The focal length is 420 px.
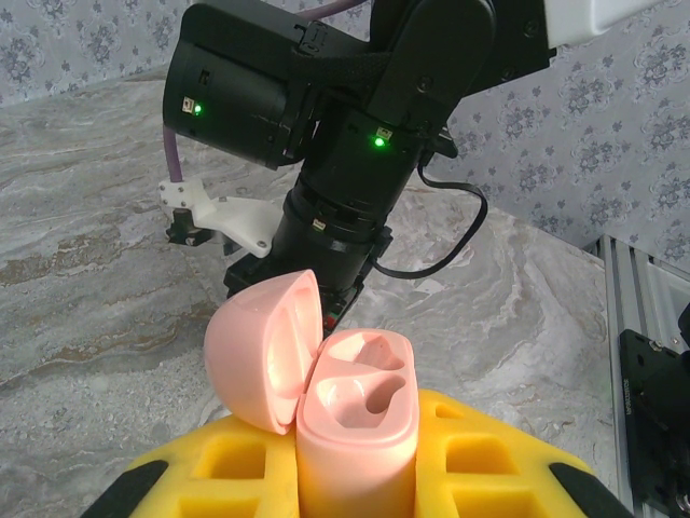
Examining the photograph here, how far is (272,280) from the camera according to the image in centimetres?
8.4

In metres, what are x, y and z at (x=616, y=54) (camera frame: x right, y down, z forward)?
(0.332, -0.256, 0.522)

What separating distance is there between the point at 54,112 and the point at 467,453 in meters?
0.59

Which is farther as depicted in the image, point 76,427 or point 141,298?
point 141,298

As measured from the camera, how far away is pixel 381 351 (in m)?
0.09

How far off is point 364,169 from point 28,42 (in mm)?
522

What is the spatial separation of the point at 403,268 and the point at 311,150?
0.841 ft

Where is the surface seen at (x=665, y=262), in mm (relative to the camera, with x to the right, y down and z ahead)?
(470, 5, 624)

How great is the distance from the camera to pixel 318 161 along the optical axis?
8.57 inches

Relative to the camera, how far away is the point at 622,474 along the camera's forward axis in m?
0.34

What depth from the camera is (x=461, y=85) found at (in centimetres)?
16.6

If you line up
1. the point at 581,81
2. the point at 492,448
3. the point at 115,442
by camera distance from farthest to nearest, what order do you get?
the point at 581,81 → the point at 115,442 → the point at 492,448

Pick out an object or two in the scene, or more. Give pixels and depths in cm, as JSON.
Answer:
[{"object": "pink charging case", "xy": [356, 432], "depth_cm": 6.3}]

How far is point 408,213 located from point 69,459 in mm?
414

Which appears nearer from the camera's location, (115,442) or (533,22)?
(533,22)

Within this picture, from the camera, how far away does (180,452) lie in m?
0.06

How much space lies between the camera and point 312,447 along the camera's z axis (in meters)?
0.06

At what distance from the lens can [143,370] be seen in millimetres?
299
